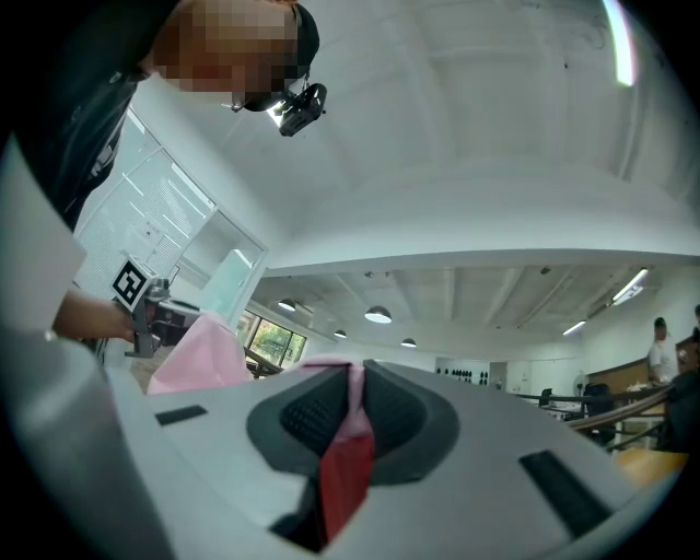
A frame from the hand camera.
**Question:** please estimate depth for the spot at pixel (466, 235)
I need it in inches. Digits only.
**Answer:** 49.8

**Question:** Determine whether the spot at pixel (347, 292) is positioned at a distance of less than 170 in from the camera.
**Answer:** no

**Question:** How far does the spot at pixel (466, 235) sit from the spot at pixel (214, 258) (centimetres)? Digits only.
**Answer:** 305.8

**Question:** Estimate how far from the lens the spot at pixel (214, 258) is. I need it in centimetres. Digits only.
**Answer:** 193.6

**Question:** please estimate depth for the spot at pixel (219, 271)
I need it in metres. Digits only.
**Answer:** 2.004

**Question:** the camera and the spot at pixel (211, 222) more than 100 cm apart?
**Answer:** yes

